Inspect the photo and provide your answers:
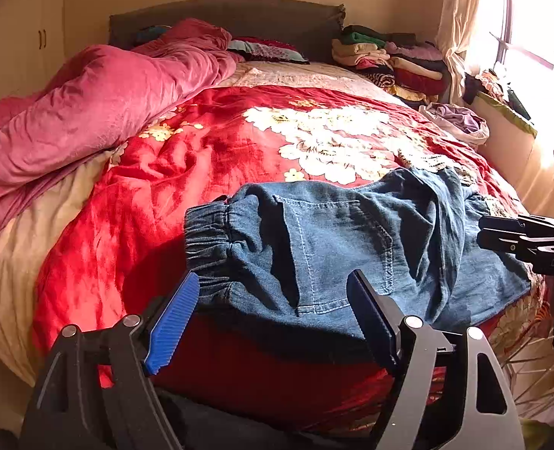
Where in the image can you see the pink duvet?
(80, 101)

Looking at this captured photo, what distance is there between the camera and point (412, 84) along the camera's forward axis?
4.643 feet

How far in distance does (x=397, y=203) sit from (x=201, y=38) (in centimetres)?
155.1

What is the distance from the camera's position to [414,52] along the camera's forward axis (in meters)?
1.300

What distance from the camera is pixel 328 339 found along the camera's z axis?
5.85 inches

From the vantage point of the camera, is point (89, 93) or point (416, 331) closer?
point (416, 331)

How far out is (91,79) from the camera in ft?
0.817

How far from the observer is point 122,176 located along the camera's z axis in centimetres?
28.6

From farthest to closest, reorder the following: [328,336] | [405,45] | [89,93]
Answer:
[405,45] > [89,93] > [328,336]

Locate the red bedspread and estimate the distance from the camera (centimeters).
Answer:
(203, 154), 33.0 centimeters

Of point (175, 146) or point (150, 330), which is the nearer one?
point (150, 330)

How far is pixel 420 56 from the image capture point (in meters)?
1.305

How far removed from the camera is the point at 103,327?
150 mm

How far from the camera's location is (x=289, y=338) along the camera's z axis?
151mm

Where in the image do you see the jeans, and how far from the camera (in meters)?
[348, 246], 0.213 meters

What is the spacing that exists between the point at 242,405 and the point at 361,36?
212.5 centimetres

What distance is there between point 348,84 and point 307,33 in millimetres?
1111

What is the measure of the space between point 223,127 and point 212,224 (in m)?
0.273

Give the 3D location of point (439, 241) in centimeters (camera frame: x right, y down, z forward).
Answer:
(19.0, 2.1, 22.8)

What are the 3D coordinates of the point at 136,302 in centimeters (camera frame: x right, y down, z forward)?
(-12.5, 7.1, 17.7)
